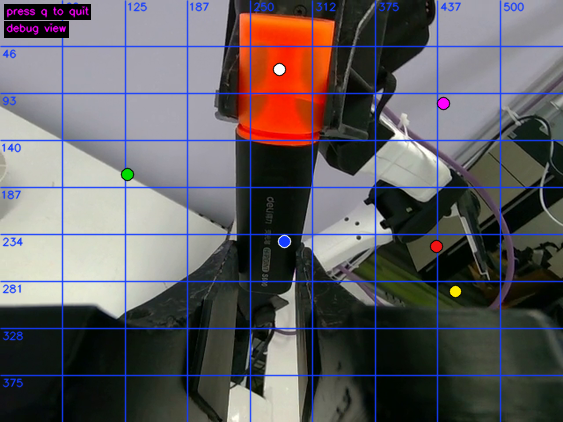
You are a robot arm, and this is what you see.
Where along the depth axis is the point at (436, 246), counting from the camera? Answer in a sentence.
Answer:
The camera sees the point at (436, 246) at a depth of 333.2 cm.
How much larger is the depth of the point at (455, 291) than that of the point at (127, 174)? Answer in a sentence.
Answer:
Relative to the camera, the point at (455, 291) is deeper than the point at (127, 174) by 287.3 cm.
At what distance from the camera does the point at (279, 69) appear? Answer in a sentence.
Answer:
The z-distance from the camera to the point at (279, 69) is 9.6 cm.
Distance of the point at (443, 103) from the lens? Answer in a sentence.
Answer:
Seen from the camera, the point at (443, 103) lies at a depth of 64.4 cm.
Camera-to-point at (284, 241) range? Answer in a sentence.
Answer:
The point at (284, 241) has a depth from the camera of 13.6 cm.
